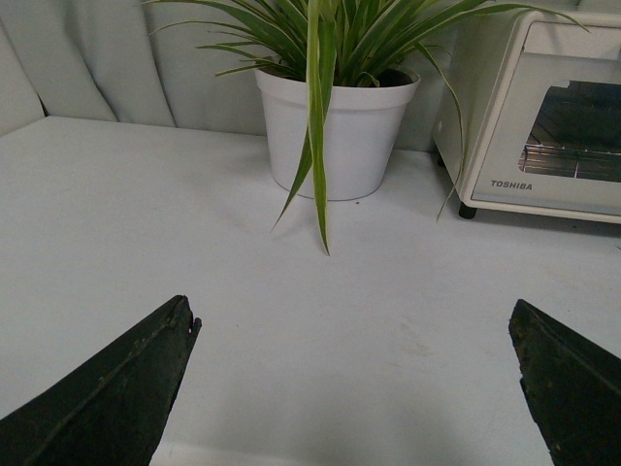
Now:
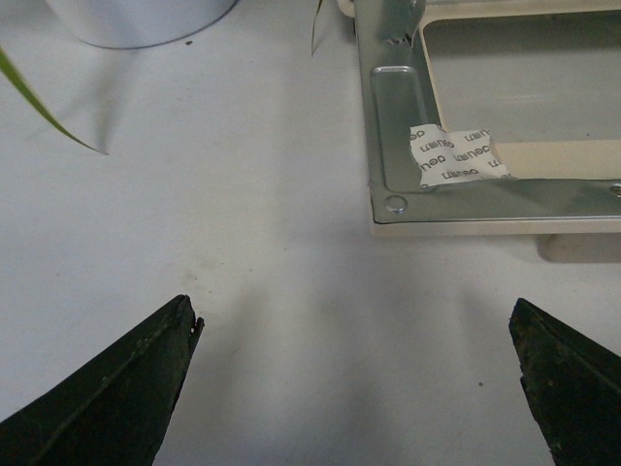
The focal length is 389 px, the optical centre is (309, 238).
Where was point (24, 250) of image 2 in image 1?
[298, 299]
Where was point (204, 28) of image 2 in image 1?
[365, 196]
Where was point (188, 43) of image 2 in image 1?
[357, 203]
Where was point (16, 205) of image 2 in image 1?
[282, 274]
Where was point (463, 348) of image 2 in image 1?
hidden
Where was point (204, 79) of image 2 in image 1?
[374, 224]
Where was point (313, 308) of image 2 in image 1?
[479, 351]
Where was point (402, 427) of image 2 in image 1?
hidden
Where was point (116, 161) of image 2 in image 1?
[336, 260]
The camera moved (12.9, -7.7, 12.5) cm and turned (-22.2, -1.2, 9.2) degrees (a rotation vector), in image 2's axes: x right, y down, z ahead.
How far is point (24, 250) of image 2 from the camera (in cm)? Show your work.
In image 1: (298, 299)
Lens distortion: small
With the camera's turn undone = (298, 299) rotated by (22.2, 1.2, -9.2) degrees = (304, 147)
Disparity in x = 304 - 24 = 280 px
Pixels from centre = 304 - 309 = -5 px
Depth = (focal length * move right - pixels from centre * move ahead) / disparity = (389 * 12.9 - (-5) * 12.5) / 280 = (5018.1 - (-62.5)) / 280 = 5080.6 / 280 = 18.1 cm
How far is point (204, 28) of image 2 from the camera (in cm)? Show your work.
In image 1: (365, 196)
Lens distortion: small
With the camera's turn undone = (365, 196) rotated by (22.2, 1.2, -9.2) degrees = (360, 17)
Disparity in x = 360 - 204 = 156 px
Pixels from centre = 360 - 309 = 51 px
Depth = (focal length * move right - pixels from centre * move ahead) / disparity = (389 * 12.9 - 51 * 12.5) / 156 = (5018.1 - 637.5) / 156 = 4380.6 / 156 = 28.1 cm
